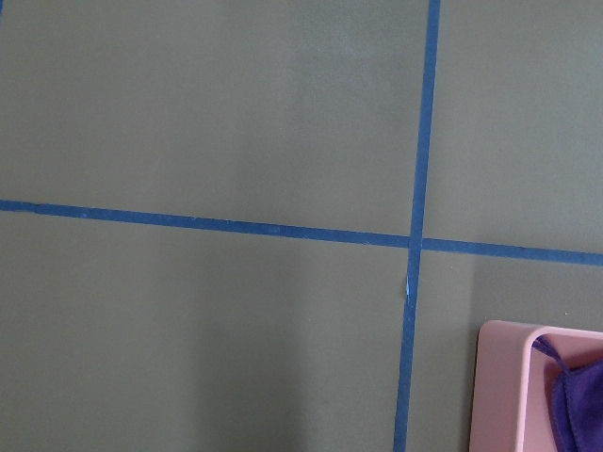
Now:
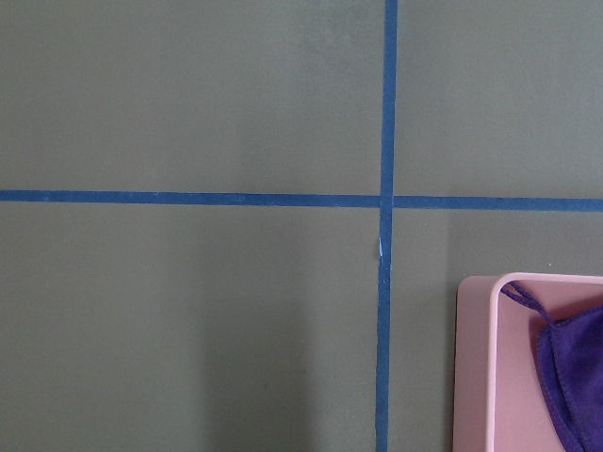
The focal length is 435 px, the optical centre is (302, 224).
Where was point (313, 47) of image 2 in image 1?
[354, 91]
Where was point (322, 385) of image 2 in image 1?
[343, 417]
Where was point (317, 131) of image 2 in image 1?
[353, 170]
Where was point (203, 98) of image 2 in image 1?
[245, 130]
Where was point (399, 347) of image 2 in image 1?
[419, 383]
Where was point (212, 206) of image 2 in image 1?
[247, 235]
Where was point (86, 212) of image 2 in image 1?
[122, 231]
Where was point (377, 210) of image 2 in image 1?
[406, 250]
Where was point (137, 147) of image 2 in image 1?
[178, 172]
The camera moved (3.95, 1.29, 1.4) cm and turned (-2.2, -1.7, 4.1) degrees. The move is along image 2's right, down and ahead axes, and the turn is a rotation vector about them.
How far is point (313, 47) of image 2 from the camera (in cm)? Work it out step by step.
Match in image 1: (354, 91)
Lens distortion: small
Corrected for the turn = (354, 91) rotated by (2.2, 1.7, -4.1) degrees = (357, 68)
Parallax in x = 357 - 313 = 44 px
Pixels from centre = 357 - 302 = 55 px
Depth = (focal length * move right - pixels from centre * move ahead) / parallax = (435 * 3.95 - 55 * 1.4) / 44 = (1718.25 - 77) / 44 = 1641.25 / 44 = 37.3 cm
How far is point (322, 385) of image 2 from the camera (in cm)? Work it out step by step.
Match in image 1: (343, 417)
Lens distortion: small
Corrected for the turn = (343, 417) rotated by (2.2, 1.7, -4.1) degrees = (368, 394)
Parallax in x = 368 - 322 = 46 px
Pixels from centre = 368 - 302 = 66 px
Depth = (focal length * move right - pixels from centre * move ahead) / parallax = (435 * 3.95 - 66 * 1.4) / 46 = (1718.25 - 92.4) / 46 = 1625.85 / 46 = 35.3 cm
